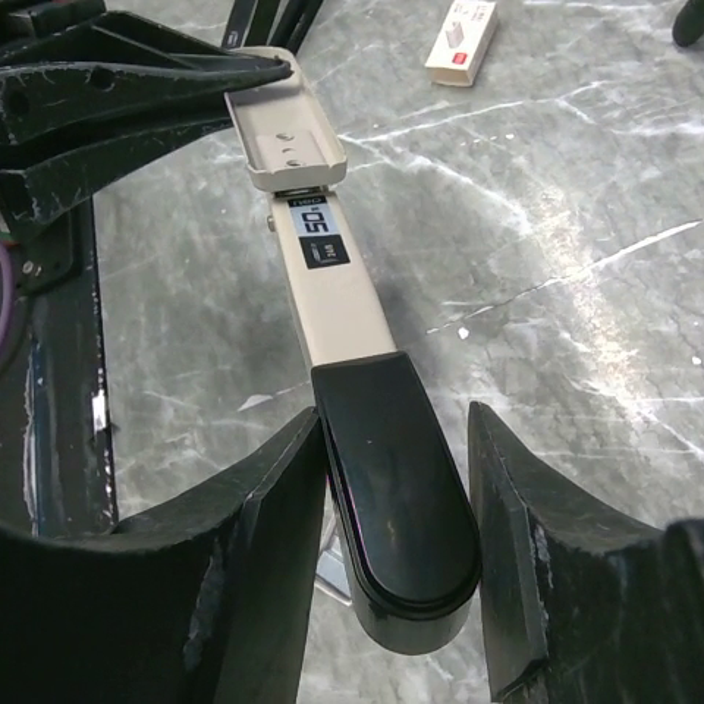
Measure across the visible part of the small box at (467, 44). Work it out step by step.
Actual size: about 3.4 cm
Endpoints: (439, 32), (486, 52)
Size in pixels = sqrt((486 - 439)^2 + (52 - 32)^2) = 51 px
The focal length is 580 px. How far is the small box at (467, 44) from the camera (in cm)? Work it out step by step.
Depth = focal length * actual size / size in pixels = 580 * 3.4 / 51 = 38.7 cm
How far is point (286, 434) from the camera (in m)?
0.122
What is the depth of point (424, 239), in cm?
35.4
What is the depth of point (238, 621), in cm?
7.1
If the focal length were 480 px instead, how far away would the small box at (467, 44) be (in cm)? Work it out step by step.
Depth = focal length * actual size / size in pixels = 480 * 3.4 / 51 = 32.0 cm
